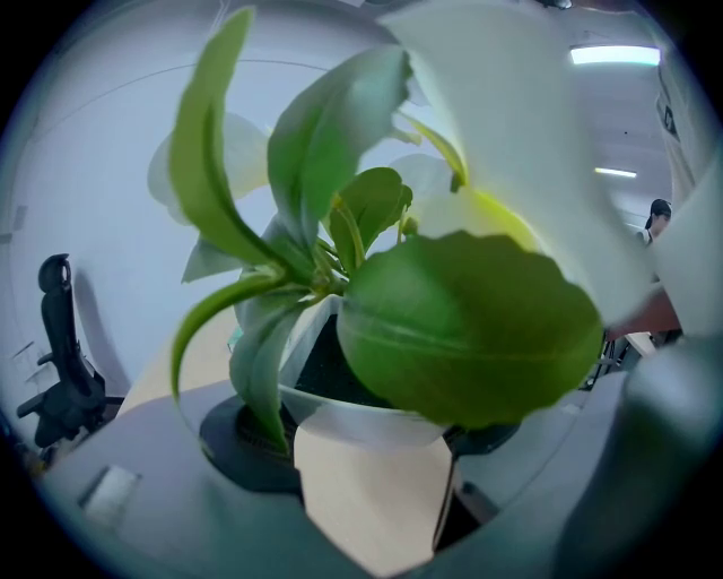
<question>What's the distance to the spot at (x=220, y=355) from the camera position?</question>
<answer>349 millimeters.</answer>
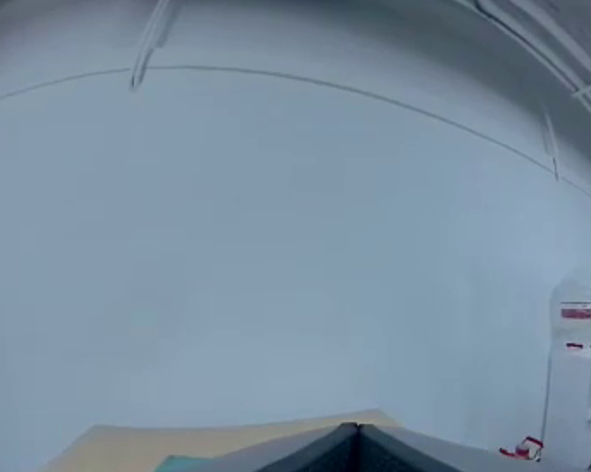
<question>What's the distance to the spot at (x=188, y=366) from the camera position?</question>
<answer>750 millimeters.</answer>
